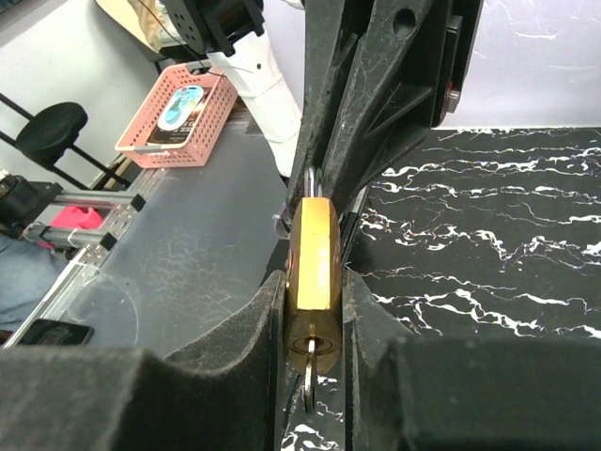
Give me the direct distance from the spot at (67, 241) to the packet located at (184, 99). No need to be exact.
I get 0.43 m.
Please estimate how far the pink basket located at (157, 151) lies from the spot at (323, 147). No need to be exact.
That's roughly 0.85 m.
How much depth separates the spot at (589, 223) from the pink basket located at (157, 151)? No need to be exact.
The pink basket located at (157, 151) sits 0.39 m further back.
What's the camera depth reading for the spot at (226, 181)? No need to be exact.
Its depth is about 0.89 m.
Depth of the packet located at (184, 99) from the viewer? No need to be exact.
It's 1.05 m away.
